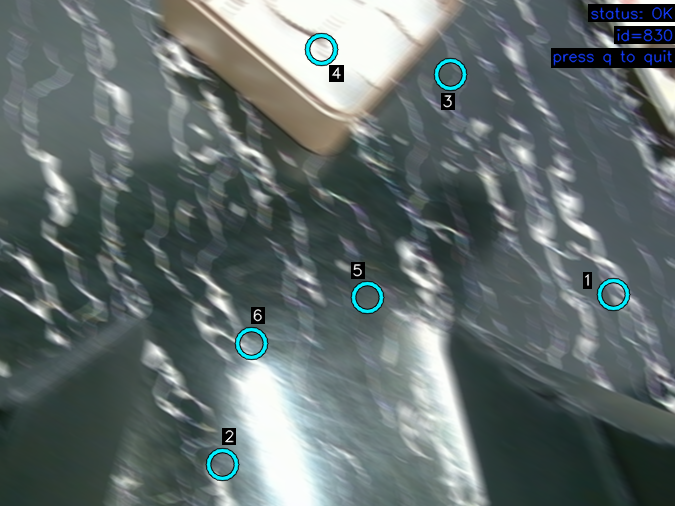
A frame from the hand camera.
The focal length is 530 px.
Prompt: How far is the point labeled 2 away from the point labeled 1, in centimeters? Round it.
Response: Roughly 36 cm.

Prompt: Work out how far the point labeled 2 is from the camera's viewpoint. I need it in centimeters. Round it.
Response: Roughly 33 cm.

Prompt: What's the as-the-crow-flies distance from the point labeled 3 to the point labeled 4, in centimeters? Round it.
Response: Roughly 14 cm.

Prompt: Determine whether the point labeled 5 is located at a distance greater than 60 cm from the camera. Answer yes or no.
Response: No.

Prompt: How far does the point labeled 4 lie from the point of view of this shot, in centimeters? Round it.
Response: Roughly 42 cm.

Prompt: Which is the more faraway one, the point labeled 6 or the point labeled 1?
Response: The point labeled 1.

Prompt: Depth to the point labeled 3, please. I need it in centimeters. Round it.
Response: Roughly 49 cm.

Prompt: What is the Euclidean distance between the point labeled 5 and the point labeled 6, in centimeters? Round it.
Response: Roughly 10 cm.

